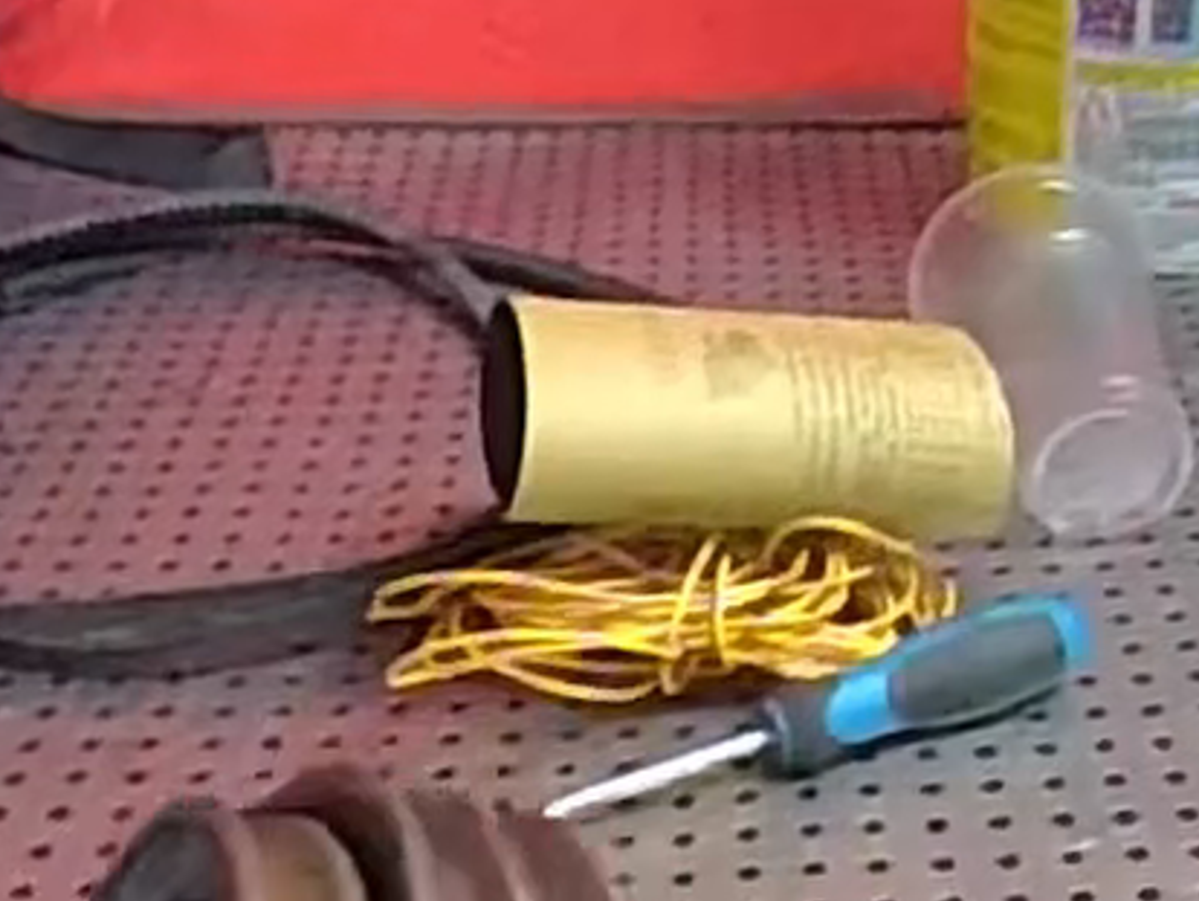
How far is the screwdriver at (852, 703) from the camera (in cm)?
56.9
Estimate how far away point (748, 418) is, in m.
0.57
